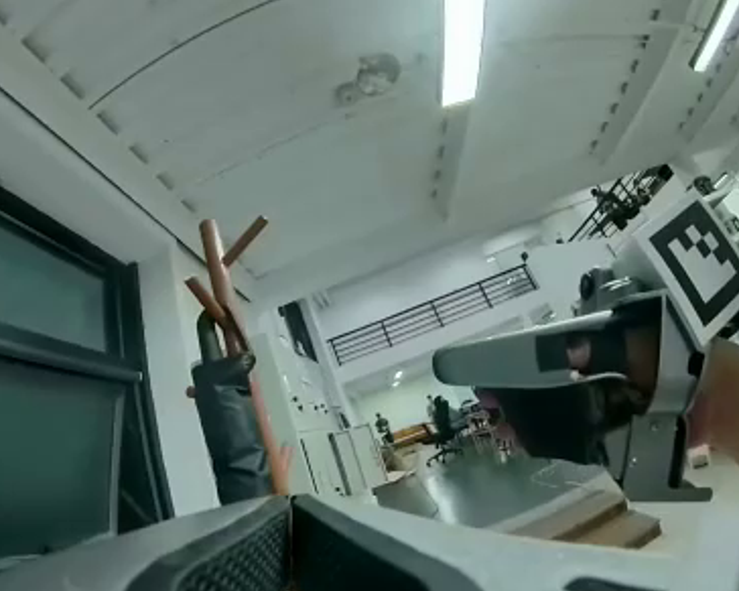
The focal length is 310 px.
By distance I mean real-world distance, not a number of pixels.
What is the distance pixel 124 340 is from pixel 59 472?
774 millimetres

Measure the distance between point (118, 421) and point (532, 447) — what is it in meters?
1.599

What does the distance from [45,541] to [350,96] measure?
8.422ft

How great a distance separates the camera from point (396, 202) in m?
2.700

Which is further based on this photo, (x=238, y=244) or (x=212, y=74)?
(x=212, y=74)

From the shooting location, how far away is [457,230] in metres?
3.017

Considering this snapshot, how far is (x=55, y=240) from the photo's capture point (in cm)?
100.0

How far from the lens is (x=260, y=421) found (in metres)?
0.322

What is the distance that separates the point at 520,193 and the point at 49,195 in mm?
3619

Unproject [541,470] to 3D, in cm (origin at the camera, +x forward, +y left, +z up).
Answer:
(307.5, -203.2, -184.1)

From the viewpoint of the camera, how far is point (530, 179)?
3.043m

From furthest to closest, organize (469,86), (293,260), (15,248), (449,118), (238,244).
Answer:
(293,260) > (449,118) > (469,86) > (15,248) > (238,244)

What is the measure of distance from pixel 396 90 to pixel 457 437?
5.754 metres

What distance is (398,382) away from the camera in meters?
7.355

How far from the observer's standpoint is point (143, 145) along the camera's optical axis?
1258 millimetres

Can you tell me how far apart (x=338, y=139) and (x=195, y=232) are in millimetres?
1103

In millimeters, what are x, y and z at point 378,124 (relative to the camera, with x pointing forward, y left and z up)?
(1895, -95, 1071)

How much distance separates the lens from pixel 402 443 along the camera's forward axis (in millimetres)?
6137

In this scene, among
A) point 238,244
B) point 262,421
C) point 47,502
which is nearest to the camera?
point 262,421

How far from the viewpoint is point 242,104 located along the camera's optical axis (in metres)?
1.386

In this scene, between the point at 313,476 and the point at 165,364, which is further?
the point at 165,364

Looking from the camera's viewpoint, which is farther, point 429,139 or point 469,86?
point 429,139

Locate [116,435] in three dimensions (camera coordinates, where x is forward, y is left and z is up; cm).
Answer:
(100.6, 115.3, -64.0)
